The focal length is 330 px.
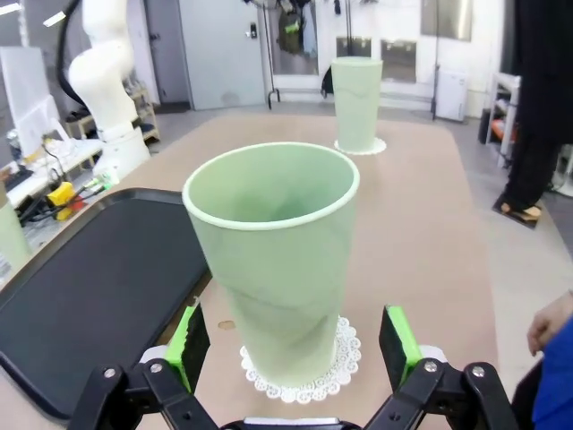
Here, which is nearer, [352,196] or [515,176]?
[352,196]

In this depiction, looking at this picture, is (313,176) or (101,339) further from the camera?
(101,339)

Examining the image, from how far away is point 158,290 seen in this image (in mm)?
306

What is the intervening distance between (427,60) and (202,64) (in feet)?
9.34

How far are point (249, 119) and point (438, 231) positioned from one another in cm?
55.2

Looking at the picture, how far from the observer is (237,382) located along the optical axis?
22.8 cm

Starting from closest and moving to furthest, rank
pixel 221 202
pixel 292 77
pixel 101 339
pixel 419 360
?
pixel 419 360, pixel 221 202, pixel 101 339, pixel 292 77

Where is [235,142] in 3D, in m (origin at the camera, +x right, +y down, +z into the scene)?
(-0.112, -0.161, 0.633)

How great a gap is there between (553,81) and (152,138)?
12.077 ft

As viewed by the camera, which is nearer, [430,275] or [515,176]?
[430,275]

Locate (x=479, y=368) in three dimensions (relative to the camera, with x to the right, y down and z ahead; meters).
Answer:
(0.060, 0.046, 0.085)

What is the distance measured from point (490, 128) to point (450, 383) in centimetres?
323.3

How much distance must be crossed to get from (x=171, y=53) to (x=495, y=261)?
4763mm

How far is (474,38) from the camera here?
9.395 feet

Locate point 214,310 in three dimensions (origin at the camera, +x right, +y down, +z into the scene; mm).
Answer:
(-71, 81, 290)

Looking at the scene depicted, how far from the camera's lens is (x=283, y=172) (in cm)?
19.5

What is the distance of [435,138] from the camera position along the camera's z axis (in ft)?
2.00

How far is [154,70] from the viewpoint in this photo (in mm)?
4312

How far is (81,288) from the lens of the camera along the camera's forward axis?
313 millimetres

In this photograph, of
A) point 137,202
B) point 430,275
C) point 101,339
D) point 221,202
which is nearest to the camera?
point 221,202

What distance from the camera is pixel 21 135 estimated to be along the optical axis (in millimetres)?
698

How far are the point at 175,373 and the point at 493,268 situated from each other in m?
1.74

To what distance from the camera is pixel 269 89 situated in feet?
12.89
